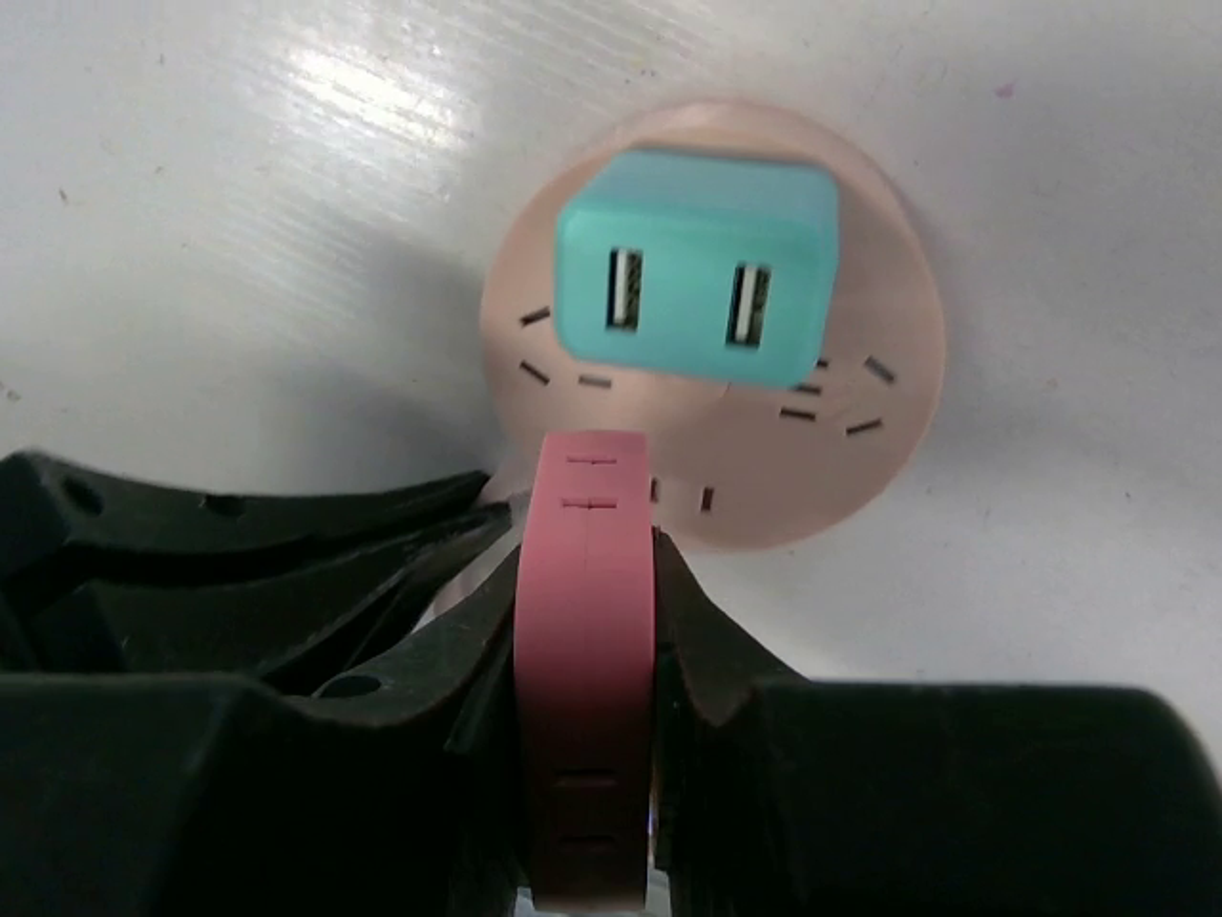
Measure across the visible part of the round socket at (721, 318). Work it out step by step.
Physical size ≈ 9.6 cm
Opposite edges: (524, 211), (925, 429)
Apparent size = √((925 − 524)² + (429 − 211)²) = 456 px
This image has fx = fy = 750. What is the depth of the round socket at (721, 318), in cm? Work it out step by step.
Depth = focal length × physical size / apparent size = 750 × 9.6 / 456 = 15.8 cm
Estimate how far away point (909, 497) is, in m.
0.200
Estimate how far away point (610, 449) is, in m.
0.124
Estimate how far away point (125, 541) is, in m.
0.129
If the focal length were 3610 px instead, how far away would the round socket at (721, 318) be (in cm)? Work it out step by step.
Depth = focal length × physical size / apparent size = 3610 × 9.6 / 456 = 76.0 cm
